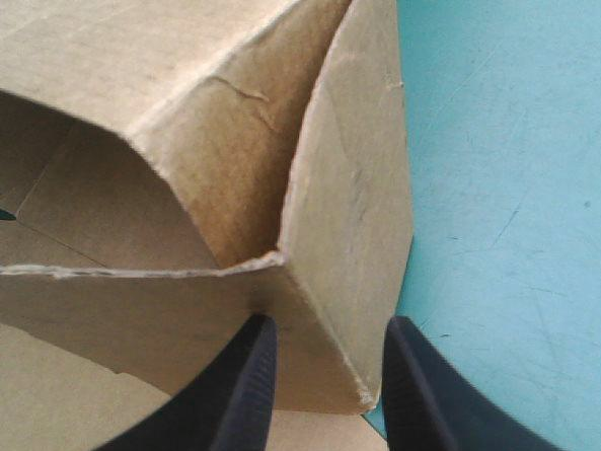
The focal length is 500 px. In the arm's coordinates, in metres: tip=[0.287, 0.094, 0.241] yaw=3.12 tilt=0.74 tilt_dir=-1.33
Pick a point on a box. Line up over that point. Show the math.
Box: at (202, 121)
Spot straight below the gripper: (351, 362)
Error right in the image ≈ -0.020 m
Error up in the image ≈ 0.044 m
Image right, in the arm's axes = (cos(yaw), sin(yaw)) = (cos(3.12), sin(3.12)) = (-1.000, 0.022)
Image up, in the arm's axes = (-sin(yaw), cos(yaw)) = (-0.022, -1.000)
Move = error right × image right + error up × image up = -0.020 × (-1.000, 0.022) + 0.044 × (-0.022, -1.000) = (0.019, -0.044) m
Target = tip + move = (0.287, 0.094) + (0.019, -0.044) = (0.306, 0.050) m
Distance to move = √(0.019² + (-0.044)²) = 0.048 m
Lined up before the move (within 0.02 m)? 0.048 ≥ 0.02, so no
